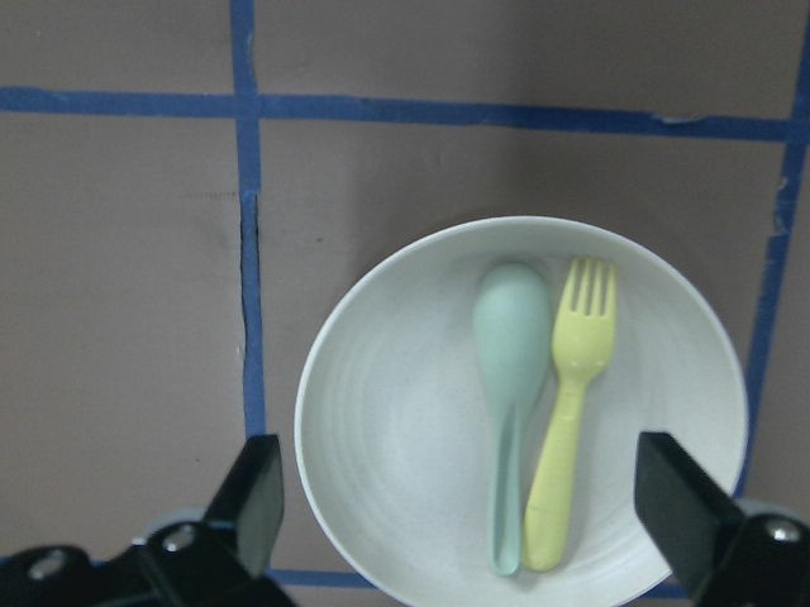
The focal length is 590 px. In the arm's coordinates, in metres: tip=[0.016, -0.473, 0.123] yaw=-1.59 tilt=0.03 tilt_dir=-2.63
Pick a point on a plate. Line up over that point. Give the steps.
Plate: at (392, 417)
Where the gripper would land: (441, 323)
Offset right in the picture ≈ -0.024 m
Offset up in the picture ≈ -0.046 m
Picture right, in the arm's axes = (cos(yaw), sin(yaw)) = (cos(-1.59), sin(-1.59)) = (-0.019, -1.000)
Picture up, in the arm's axes = (-sin(yaw), cos(yaw)) = (1.000, -0.019)
Move = offset right × picture right + offset up × picture up = -0.024 × (-0.019, -1.000) + (-0.046) × (1.000, -0.019) = (-0.046, 0.025) m
Target = tip + move = (0.016, -0.473) + (-0.046, 0.025) = (-0.030, -0.448) m
Length of the move = √((-0.046)² + 0.025²) = 0.052 m
Lined up before the move (within 0.02 m)? 0.052 ≥ 0.02, so no
